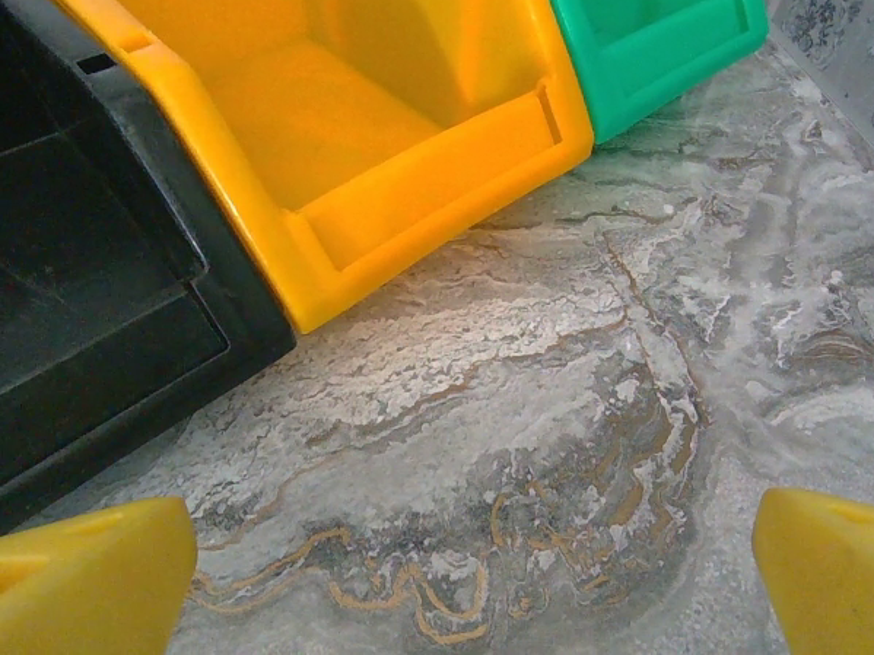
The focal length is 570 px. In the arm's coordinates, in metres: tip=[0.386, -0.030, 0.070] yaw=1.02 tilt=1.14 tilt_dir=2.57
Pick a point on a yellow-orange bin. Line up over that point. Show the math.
Yellow-orange bin: pixel (365, 115)
Spot straight below the gripper: (467, 601)
Error right in the picture ≈ -0.043 m
Error up in the picture ≈ 0.190 m
Picture right, in the arm's axes = (cos(yaw), sin(yaw)) = (cos(1.02), sin(1.02)) = (0.523, 0.852)
Picture up, in the arm's axes = (-sin(yaw), cos(yaw)) = (-0.852, 0.523)
Move = error right * picture right + error up * picture up = -0.043 * (0.523, 0.852) + 0.190 * (-0.852, 0.523) = (-0.184, 0.063) m
Goal = tip + move = (0.386, -0.030) + (-0.184, 0.063) = (0.202, 0.033) m
Length of the move = sqrt((-0.184)^2 + 0.063^2) = 0.194 m
Lined up before the move (within 0.02 m)? 0.194 >= 0.02, so no
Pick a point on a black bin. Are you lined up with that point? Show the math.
Black bin: pixel (102, 291)
Spot straight below the gripper: (467, 601)
Error right in the picture ≈ -0.117 m
Error up in the picture ≈ 0.090 m
Picture right, in the arm's axes = (cos(yaw), sin(yaw)) = (cos(1.02), sin(1.02)) = (0.523, 0.852)
Picture up, in the arm's axes = (-sin(yaw), cos(yaw)) = (-0.852, 0.523)
Move = error right * picture right + error up * picture up = -0.117 * (0.523, 0.852) + 0.090 * (-0.852, 0.523) = (-0.138, -0.053) m
Goal = tip + move = (0.386, -0.030) + (-0.138, -0.053) = (0.248, -0.083) m
Length of the move = sqrt((-0.138)^2 + (-0.053)^2) = 0.148 m
Lined up (within 0.02 m)? 0.148 >= 0.02, so no
